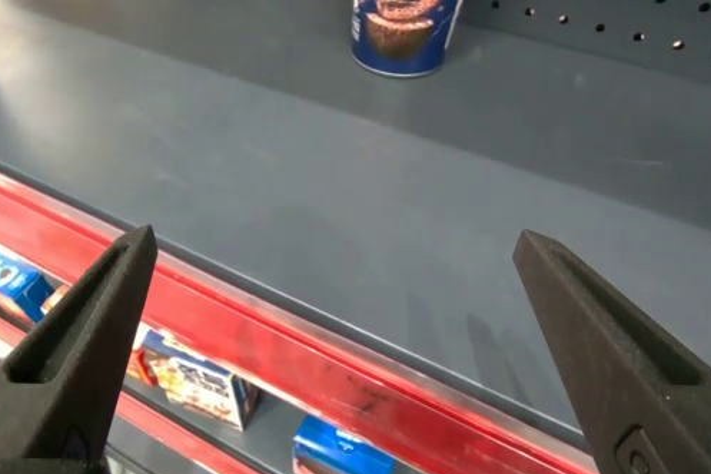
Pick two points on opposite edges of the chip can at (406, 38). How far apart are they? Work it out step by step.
True span ~ 6.7 cm
Edge pixels: (352, 38), (449, 38)
Span in the image = 449 - 352 = 97 px
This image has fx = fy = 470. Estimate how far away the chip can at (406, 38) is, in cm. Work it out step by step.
Distance = focal length * true span / span in the image = 470 * 6.7 / 97 = 32.5 cm
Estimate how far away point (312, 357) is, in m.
0.223
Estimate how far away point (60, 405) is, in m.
0.074
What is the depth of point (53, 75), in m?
0.326
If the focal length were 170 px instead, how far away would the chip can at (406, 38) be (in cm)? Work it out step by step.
Distance = focal length * true span / span in the image = 170 * 6.7 / 97 = 11.7 cm
